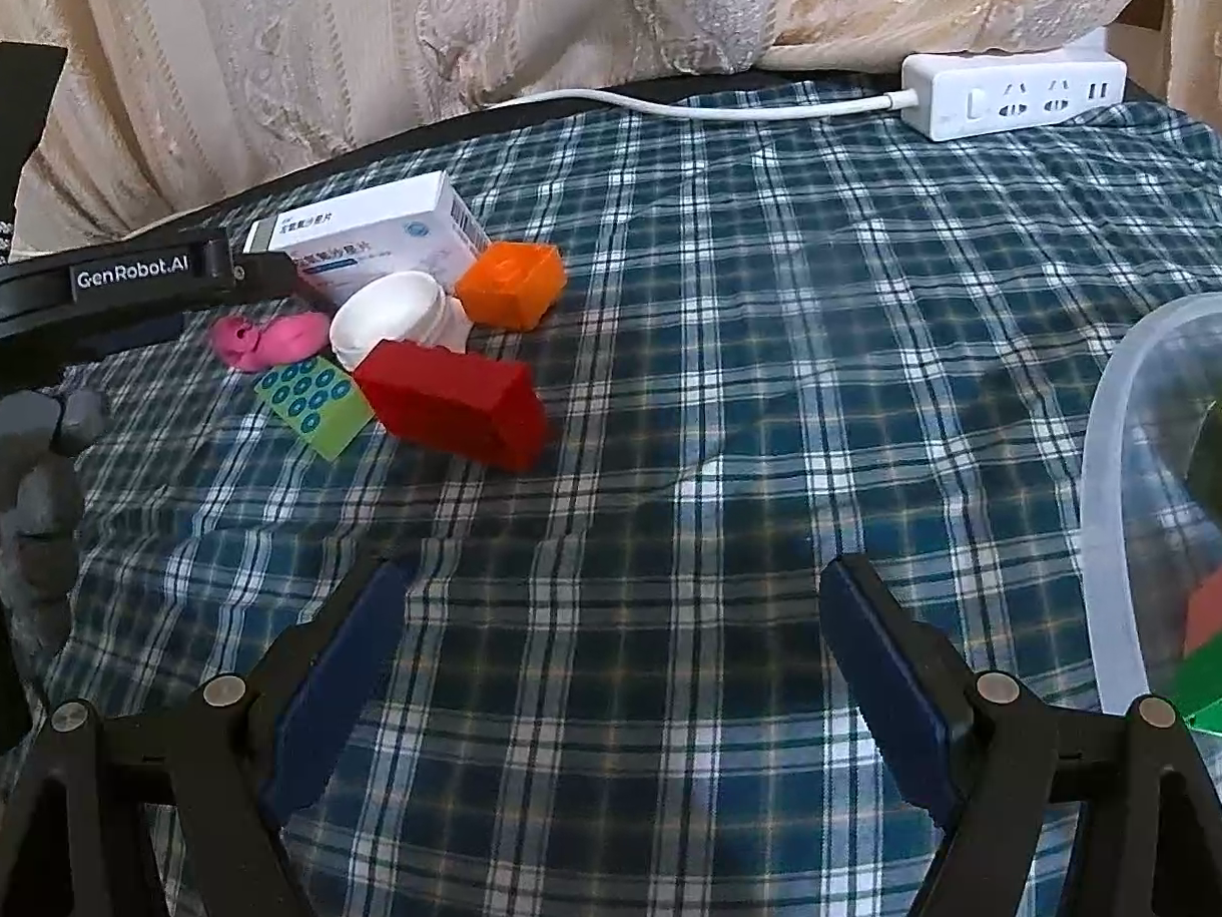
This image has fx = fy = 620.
Q: If you average the pixel positions of the orange brick at <513, 283> and the white power strip, is the result to the right or left of the orange brick at <513, 283>?
A: right
Q: If a robot used the orange brick at <513, 283>'s position as its estimate of where the white power strip is, which way would that estimate be off in the image, left or right?
A: left
